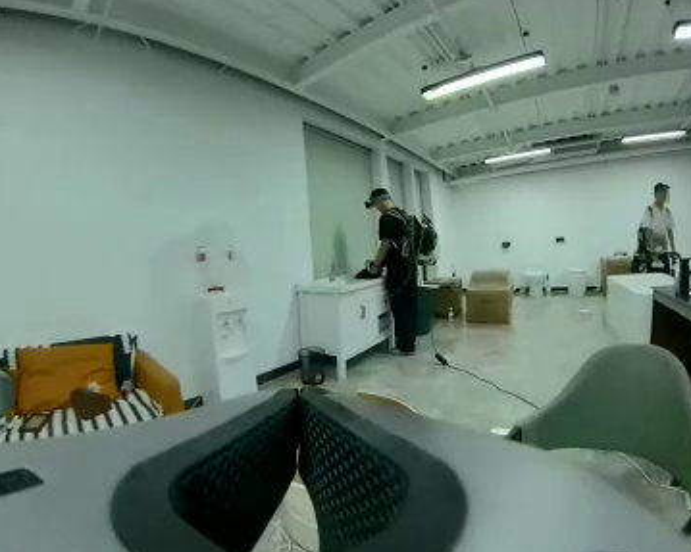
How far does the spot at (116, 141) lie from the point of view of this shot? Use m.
approximately 1.406 metres

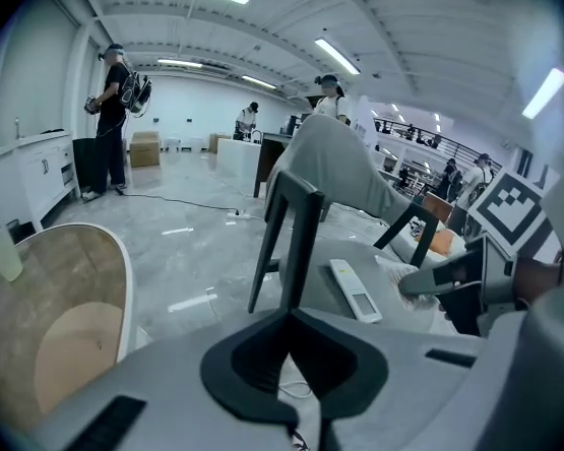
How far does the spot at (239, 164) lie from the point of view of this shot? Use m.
approximately 2.570 metres

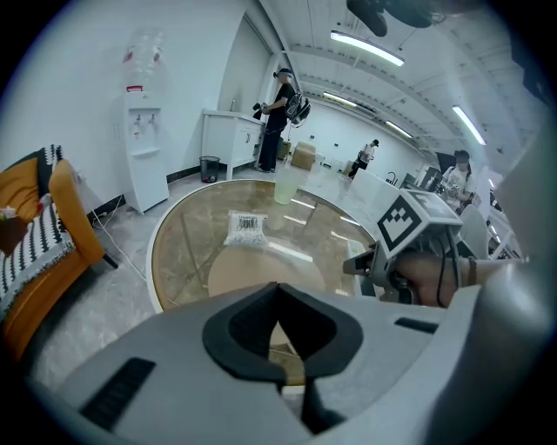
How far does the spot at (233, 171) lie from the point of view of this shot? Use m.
approximately 1.896 metres

